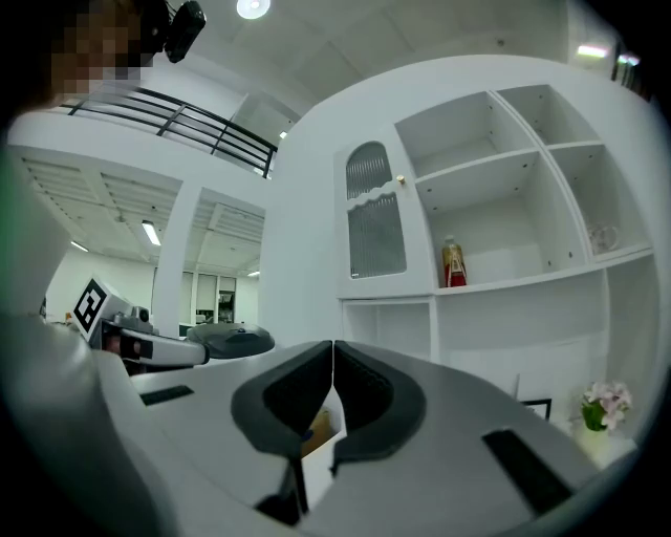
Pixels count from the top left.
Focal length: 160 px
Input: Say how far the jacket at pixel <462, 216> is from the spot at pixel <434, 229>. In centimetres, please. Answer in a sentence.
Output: I don't see any jacket in this image.
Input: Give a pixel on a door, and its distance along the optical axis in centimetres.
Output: <372, 215>, 47.9 cm
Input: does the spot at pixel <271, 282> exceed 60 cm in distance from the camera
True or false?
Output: True
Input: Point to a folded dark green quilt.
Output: This photo doesn't show any folded dark green quilt.
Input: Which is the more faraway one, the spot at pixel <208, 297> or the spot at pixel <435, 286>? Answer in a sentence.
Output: Looking at the spot at pixel <208, 297> and the spot at pixel <435, 286>, the one further back is the spot at pixel <208, 297>.
